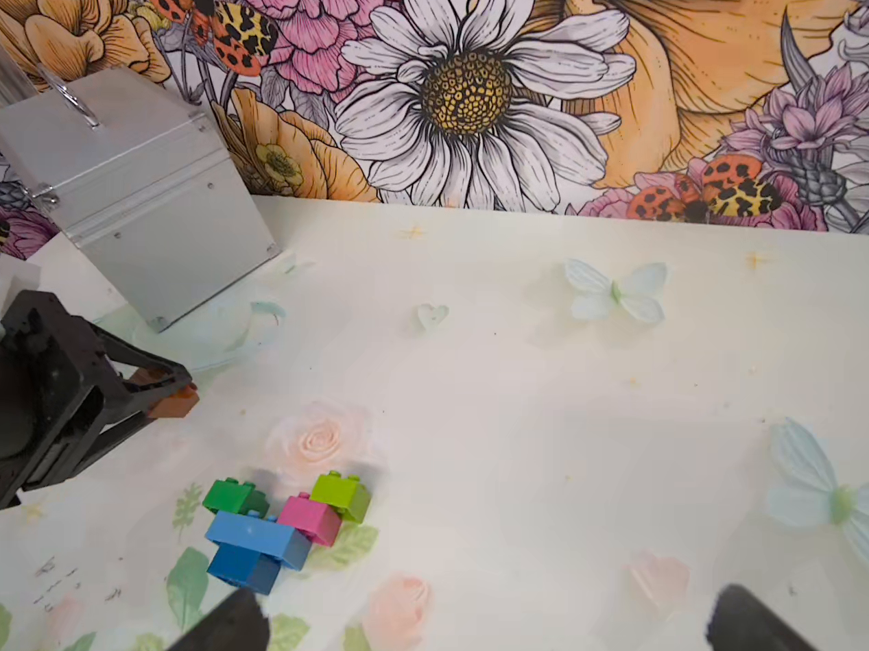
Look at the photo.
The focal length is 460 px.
Operator: How should the gripper move laterally to line up with the light blue brick at (258,535): to the right or to the left?
Robot: Left
Operator: Is the lime brick at (342,491) located at a straight-line distance of at most 200 millimetres from the gripper's fingertips?
Robot: No
Operator: Which one, the pink brick at (311,517) or the green brick at (232,497), is farther from the gripper's fingertips?
Robot: The green brick
